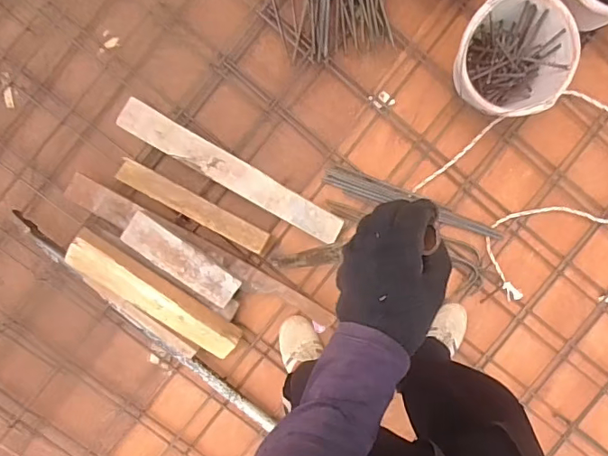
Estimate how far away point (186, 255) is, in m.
1.05
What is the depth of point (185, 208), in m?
1.06
